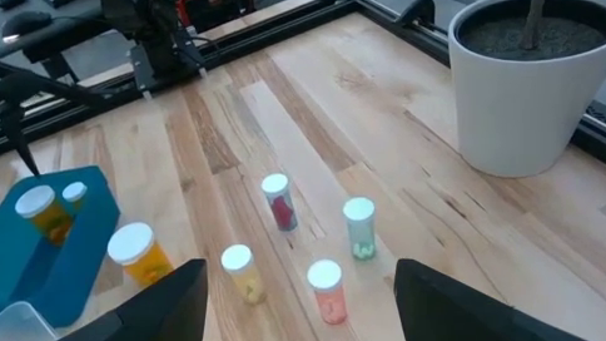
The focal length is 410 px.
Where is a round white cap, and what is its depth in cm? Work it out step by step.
Position in the image: (34, 201)
Endpoints: (17, 213), (52, 189)
Size in the image = √((52 - 17)² + (213 - 189)²) = 42 px
True size ≈ 4.6 cm
Distance = focal length × true size / size in the image = 410 × 4.6 / 42 = 44.9 cm
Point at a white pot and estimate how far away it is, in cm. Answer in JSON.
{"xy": [523, 99], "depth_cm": 33.4}
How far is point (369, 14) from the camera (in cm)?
73.4
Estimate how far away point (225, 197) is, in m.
0.499
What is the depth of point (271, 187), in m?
0.399
